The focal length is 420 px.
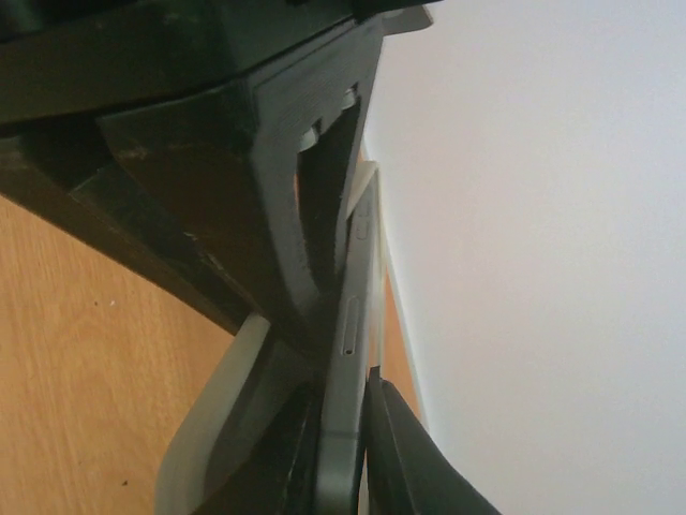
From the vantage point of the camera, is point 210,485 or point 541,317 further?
point 541,317

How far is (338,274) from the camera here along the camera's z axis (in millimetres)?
109

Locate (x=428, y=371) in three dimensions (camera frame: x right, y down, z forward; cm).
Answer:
(11.8, 15.7, 56.4)

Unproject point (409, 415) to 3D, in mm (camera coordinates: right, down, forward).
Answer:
(12, 28, 72)

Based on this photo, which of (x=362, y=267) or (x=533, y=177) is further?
(x=533, y=177)

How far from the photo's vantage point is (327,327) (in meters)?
0.10

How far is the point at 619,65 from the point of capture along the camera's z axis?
0.39 meters

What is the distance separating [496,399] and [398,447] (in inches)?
19.81

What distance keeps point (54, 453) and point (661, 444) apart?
0.52 metres

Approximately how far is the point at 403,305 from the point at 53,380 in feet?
1.35

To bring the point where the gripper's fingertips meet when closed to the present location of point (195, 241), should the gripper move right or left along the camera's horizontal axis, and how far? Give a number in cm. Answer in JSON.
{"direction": "left", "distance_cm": 2.4}

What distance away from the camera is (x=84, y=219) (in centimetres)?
6.9

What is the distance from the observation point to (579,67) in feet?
1.35

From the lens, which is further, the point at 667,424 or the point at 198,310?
the point at 667,424

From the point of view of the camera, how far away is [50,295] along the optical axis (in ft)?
0.86

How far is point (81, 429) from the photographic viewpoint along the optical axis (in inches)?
10.33

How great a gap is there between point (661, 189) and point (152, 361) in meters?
0.46

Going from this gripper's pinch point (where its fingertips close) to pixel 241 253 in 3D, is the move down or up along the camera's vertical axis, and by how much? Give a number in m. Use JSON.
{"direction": "up", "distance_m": 0.034}

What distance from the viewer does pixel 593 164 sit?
0.41 metres

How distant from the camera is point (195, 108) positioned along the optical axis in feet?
0.15

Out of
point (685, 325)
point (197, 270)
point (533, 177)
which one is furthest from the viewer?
point (533, 177)

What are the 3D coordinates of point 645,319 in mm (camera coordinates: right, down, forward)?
(295, 62, 402)

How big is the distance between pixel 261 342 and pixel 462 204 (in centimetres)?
45.4

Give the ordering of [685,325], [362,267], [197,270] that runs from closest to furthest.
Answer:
[197,270] → [362,267] → [685,325]

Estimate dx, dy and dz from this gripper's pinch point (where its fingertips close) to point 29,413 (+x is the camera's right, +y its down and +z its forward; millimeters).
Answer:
(-183, 59, 149)

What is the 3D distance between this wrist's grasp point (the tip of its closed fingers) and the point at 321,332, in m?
0.02

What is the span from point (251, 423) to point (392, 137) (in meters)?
0.51
